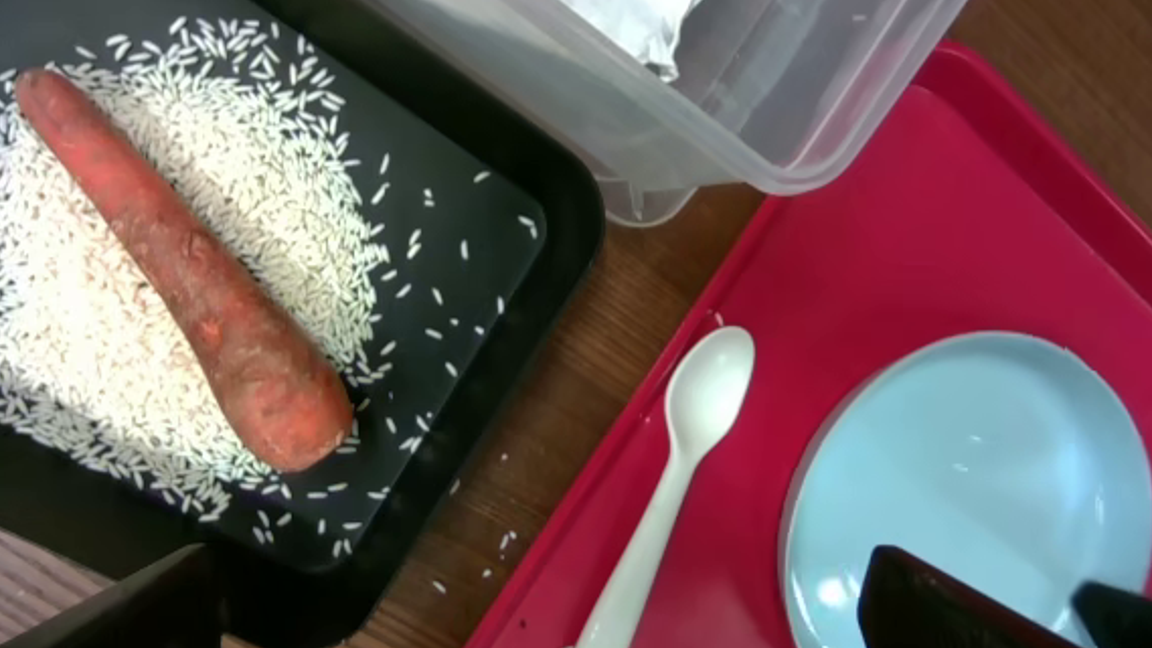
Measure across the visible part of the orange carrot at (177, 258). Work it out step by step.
Real size ≈ 14.4 cm
Opposite edges: (35, 69), (325, 456)
Size in pixels = √((325 − 35)² + (456 − 69)²) = 484 px
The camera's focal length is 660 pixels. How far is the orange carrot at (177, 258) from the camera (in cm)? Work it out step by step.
Distance = focal length × real size ÷ size in pixels = 660 × 14.4 ÷ 484 = 19.6 cm
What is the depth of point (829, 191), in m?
0.275
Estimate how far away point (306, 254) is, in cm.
23.1
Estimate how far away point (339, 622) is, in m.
0.218
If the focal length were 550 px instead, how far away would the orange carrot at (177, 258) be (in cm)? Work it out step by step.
Distance = focal length × real size ÷ size in pixels = 550 × 14.4 ÷ 484 = 16.4 cm
